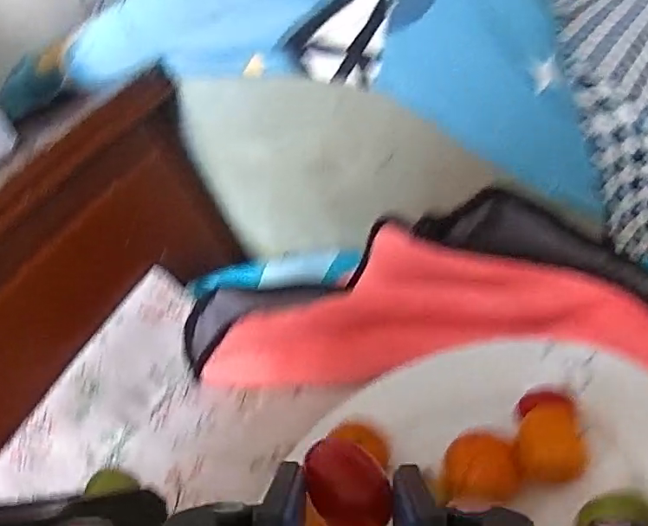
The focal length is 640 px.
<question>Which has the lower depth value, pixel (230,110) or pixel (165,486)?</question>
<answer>pixel (165,486)</answer>
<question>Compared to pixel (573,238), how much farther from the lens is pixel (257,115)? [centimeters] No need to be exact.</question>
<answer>11</answer>
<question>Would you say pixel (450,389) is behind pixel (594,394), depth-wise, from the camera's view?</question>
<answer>yes</answer>
